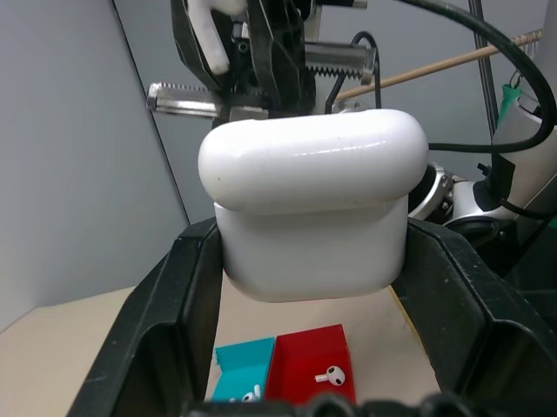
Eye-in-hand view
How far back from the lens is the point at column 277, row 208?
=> About 7.5 centimeters.
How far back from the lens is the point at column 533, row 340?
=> About 5.6 centimeters.
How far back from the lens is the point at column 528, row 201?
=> About 27.2 centimeters.
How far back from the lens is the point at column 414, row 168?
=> About 7.2 centimeters.
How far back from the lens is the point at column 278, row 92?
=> About 14.9 centimeters.
